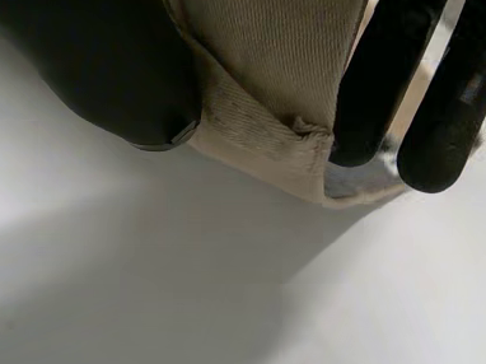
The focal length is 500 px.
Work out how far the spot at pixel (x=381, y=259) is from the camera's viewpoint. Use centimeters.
~26.2 cm
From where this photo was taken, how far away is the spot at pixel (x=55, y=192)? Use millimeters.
~189 mm
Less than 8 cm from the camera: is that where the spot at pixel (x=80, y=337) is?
no
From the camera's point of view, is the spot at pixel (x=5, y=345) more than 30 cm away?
no
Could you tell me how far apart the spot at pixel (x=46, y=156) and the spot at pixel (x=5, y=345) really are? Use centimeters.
~7.4 cm
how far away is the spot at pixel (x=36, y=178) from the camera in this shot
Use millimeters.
~189 mm
